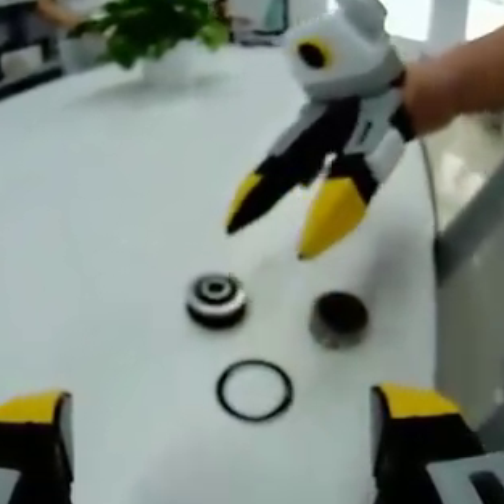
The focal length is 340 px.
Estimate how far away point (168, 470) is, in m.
0.15
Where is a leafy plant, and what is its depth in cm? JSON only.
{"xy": [147, 20], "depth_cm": 67.4}
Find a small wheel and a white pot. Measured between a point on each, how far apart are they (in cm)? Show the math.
Small wheel: pixel (214, 301), depth ≈ 23.0 cm
White pot: pixel (179, 65), depth ≈ 77.4 cm
Offset across the image ≈ 47.6 cm
Depth offset = 77.4 − 23.0 = 54.4 cm
Straight-line distance = √(offset across the image² + depth offset²) = √(47.6² + 54.4²) = 72.3 cm
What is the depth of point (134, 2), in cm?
68.0
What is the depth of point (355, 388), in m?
0.19
